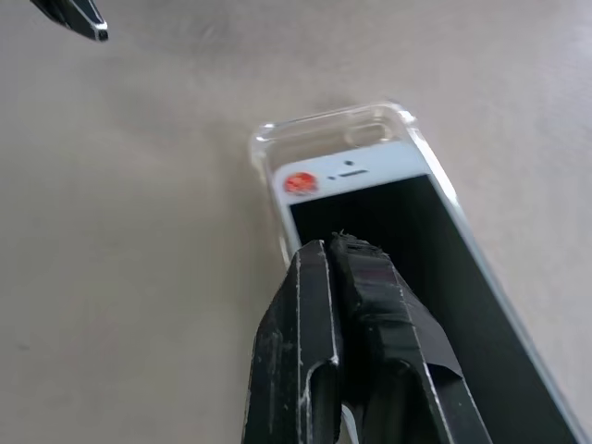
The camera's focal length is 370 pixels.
1. Tell me the distance from the viewpoint to point (161, 97).
Options: 0.415 m | 0.154 m | 0.253 m | 0.094 m
0.154 m
2. point (361, 154) or point (189, 113) nearer to camera
Options: point (189, 113) | point (361, 154)
point (361, 154)
3. how far away is point (361, 168) from the camera in this shot
Options: 0.128 m | 0.086 m
0.128 m
4. So how far away from us is point (326, 25) in this picture?
Options: 0.443 m | 0.284 m | 0.182 m | 0.117 m
0.182 m
5. In this image, which is closer: point (575, 267) or point (351, 56)?
Options: point (351, 56) | point (575, 267)
point (575, 267)
